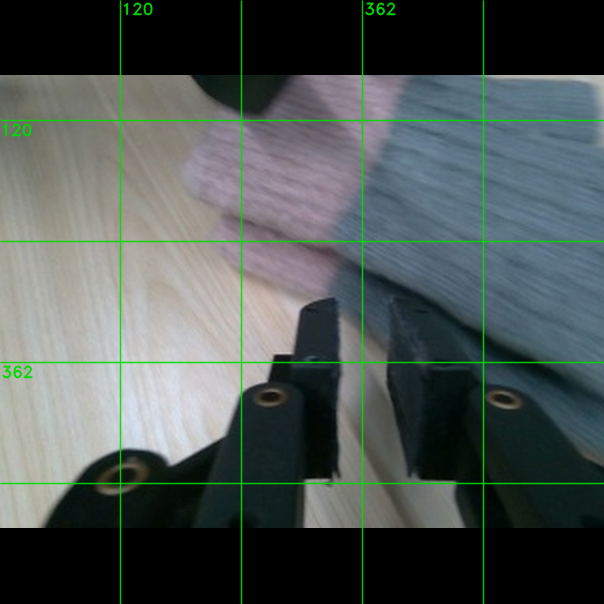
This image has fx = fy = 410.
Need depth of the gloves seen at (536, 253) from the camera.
0.11 meters
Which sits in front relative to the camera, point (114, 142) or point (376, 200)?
point (376, 200)
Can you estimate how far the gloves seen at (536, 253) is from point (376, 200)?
0.05 meters
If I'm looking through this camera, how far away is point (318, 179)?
0.13 meters
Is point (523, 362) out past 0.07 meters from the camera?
yes
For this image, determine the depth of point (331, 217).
0.11 meters
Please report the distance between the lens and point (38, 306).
0.16 meters
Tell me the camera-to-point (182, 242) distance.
0.16 meters
